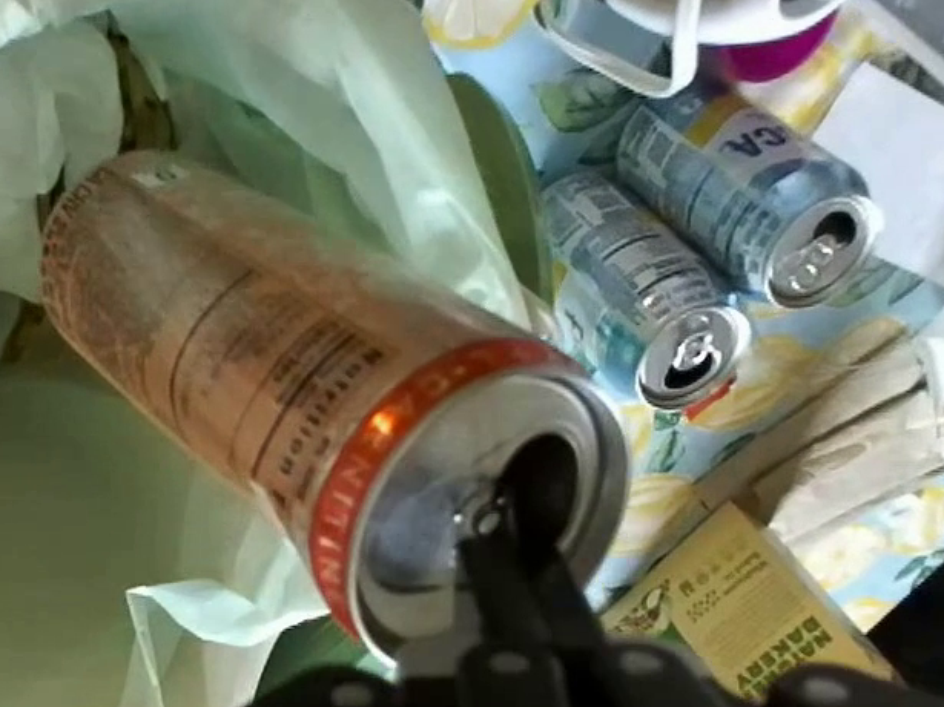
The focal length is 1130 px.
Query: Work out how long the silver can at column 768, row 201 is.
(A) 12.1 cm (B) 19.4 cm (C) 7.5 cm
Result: (A)
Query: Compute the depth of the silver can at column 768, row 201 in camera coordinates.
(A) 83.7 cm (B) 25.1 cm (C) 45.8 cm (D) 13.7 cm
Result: (C)
